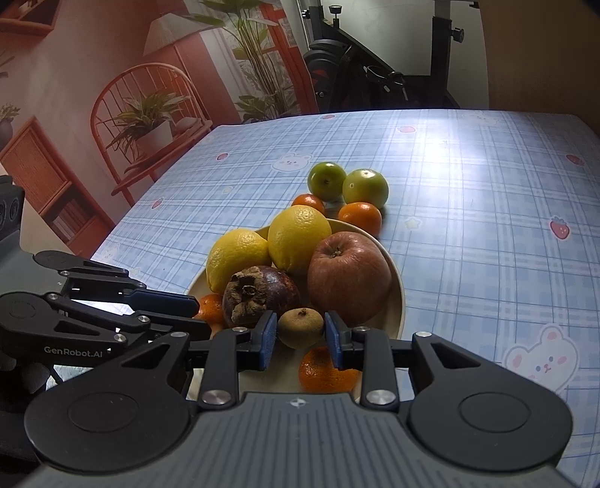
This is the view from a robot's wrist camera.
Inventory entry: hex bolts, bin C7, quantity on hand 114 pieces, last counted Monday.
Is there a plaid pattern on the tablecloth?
Yes, the tablecloth has a plaid pattern.
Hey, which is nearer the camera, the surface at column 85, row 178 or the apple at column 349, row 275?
apple at column 349, row 275
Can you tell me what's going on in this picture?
A robotic gripper reaches over a dish of assorted fruit on a table with a blue and white cloth, with more fruit just behind the dish and exercise equipment in the background.
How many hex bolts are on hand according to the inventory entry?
114 pieces
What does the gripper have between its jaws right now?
It has a small, round brown fruit between its blue-tipped jaws.
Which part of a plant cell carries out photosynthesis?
The chloroplast
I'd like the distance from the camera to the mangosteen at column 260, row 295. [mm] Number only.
174
